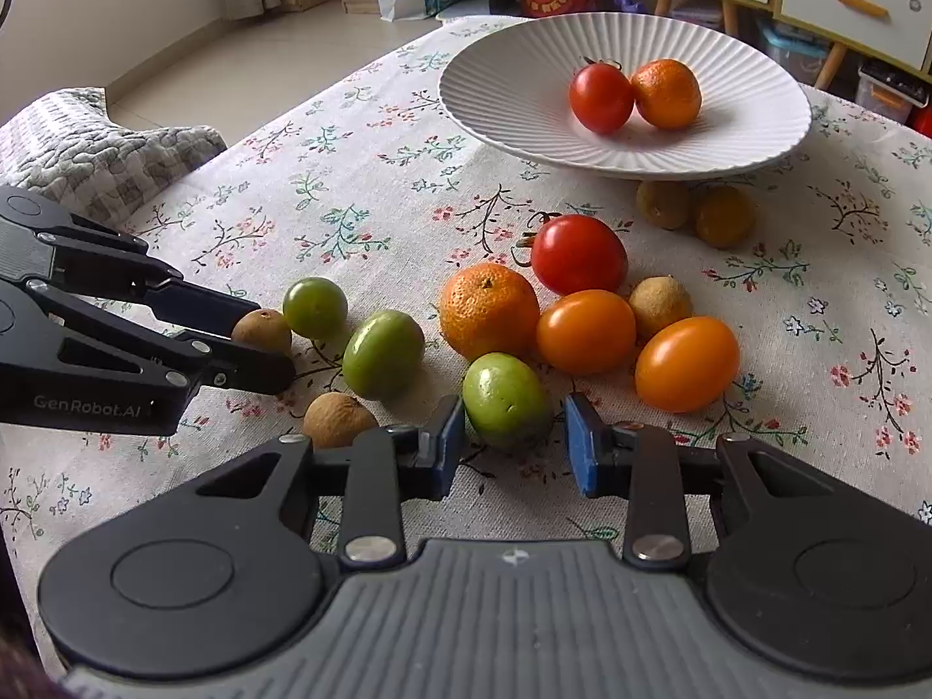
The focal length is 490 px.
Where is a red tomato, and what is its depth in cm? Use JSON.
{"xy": [599, 93], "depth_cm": 24.2}
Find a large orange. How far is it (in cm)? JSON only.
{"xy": [490, 308], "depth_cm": 16.3}
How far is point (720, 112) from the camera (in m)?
0.25
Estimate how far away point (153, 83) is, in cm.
145.1
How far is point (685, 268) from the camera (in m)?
0.20
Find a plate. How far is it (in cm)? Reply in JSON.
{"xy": [504, 87], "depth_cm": 27.2}
